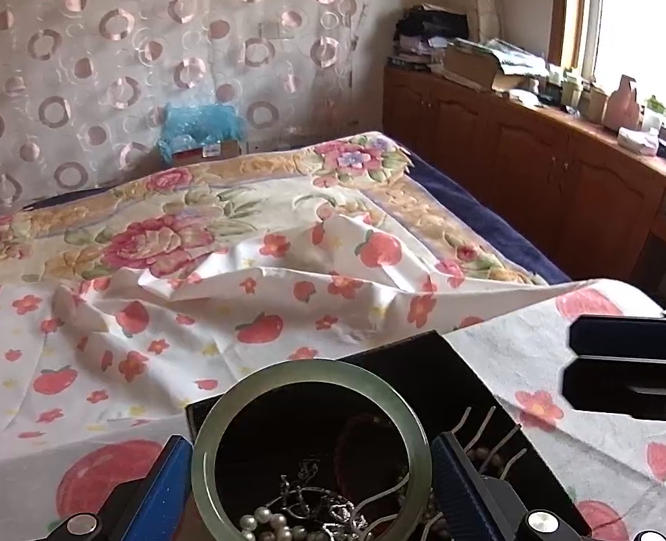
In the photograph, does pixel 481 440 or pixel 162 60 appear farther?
pixel 162 60

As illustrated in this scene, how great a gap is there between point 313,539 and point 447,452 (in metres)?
0.093

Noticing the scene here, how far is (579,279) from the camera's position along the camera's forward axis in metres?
1.305

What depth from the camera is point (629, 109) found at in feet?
3.748

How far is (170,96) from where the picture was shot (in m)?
1.662

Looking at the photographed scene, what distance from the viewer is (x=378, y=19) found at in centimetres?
183.7

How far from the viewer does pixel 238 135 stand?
5.835 ft

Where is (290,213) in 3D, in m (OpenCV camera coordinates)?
(-0.101, -0.141, 1.007)

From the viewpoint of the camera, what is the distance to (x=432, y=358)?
0.198 metres

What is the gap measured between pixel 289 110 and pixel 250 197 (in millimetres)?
1022

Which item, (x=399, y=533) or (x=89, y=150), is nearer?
(x=399, y=533)

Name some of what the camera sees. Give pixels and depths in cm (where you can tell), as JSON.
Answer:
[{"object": "cluttered window ledge", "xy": [617, 112]}, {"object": "pearl strand", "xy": [277, 537]}, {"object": "floral blanket", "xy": [152, 234], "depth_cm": 94.0}, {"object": "circle-patterned curtain", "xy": [112, 25], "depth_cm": 134.3}, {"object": "comb-like silver hairpin", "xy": [476, 439], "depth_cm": 17.1}, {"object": "pale green jade bangle", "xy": [311, 480]}]

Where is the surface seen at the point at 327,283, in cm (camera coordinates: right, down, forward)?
(-0.8, 2.1, 66.2)

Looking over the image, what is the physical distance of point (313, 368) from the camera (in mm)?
129

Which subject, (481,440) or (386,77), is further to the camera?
(386,77)

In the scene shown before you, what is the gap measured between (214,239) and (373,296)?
17.45 inches

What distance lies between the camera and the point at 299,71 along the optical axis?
5.987ft

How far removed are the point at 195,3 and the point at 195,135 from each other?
0.632m
